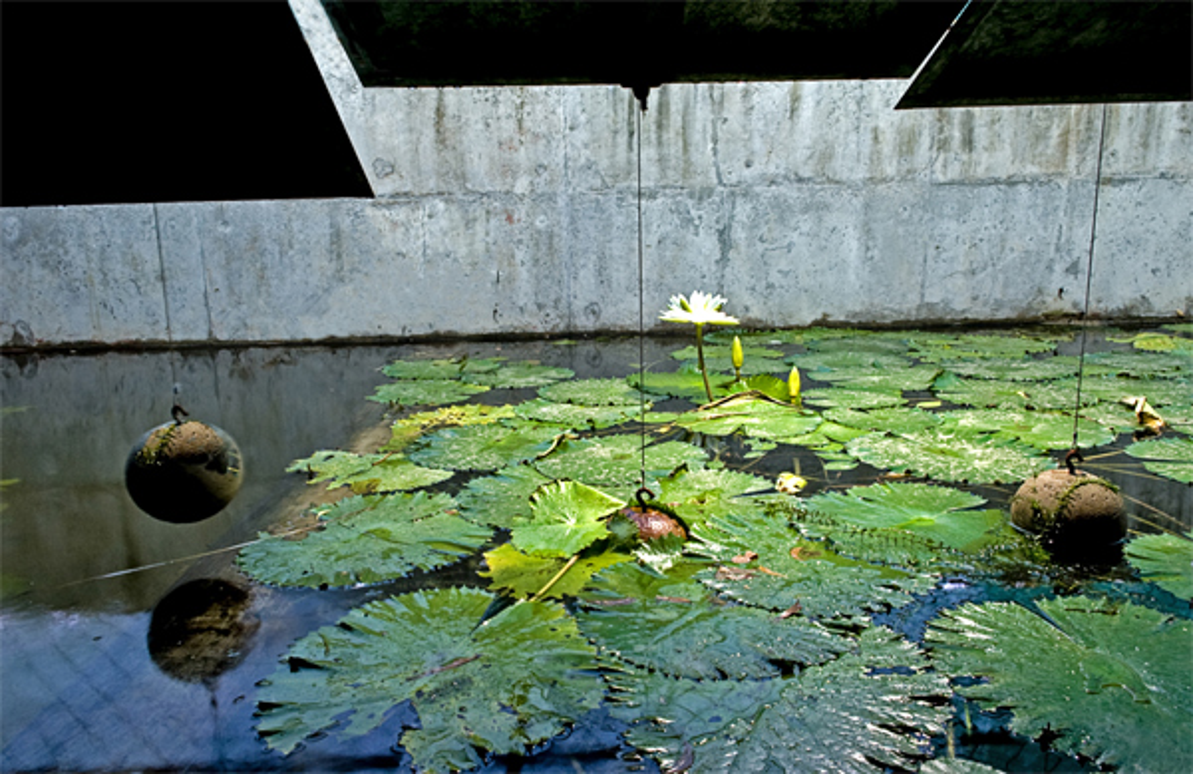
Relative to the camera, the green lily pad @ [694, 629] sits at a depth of 83 cm.
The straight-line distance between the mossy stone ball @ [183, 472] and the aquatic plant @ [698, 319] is 82 cm.
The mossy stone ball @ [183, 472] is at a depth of 108 cm.
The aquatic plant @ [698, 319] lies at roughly 146 cm from the camera.
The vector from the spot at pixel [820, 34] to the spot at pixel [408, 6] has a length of 50 cm.
